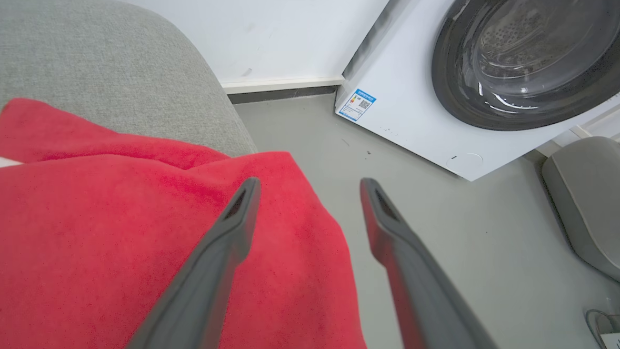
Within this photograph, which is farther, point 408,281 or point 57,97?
point 57,97

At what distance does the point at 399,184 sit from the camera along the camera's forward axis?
849 mm

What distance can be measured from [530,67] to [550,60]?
0.127 ft

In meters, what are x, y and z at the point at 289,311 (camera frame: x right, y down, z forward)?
(-0.010, 0.068, 0.129)

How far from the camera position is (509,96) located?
0.648 meters

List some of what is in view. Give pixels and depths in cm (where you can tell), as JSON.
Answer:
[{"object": "garment", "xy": [101, 236]}, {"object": "white washing machine", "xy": [496, 63], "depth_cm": 60.0}]

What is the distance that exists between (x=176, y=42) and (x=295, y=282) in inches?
9.87

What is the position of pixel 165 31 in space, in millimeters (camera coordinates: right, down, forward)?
(-144, -143, 249)

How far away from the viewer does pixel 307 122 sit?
0.808 meters

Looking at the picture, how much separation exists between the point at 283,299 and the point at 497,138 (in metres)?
0.911

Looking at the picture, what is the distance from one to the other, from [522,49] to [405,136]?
371 mm

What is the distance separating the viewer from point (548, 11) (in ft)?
1.644

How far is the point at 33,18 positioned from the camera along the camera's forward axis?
181mm

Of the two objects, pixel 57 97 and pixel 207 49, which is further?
pixel 207 49

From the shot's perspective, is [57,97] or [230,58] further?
[230,58]

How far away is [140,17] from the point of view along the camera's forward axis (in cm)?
24.2

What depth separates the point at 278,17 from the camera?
1.758 ft

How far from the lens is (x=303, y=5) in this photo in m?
0.538
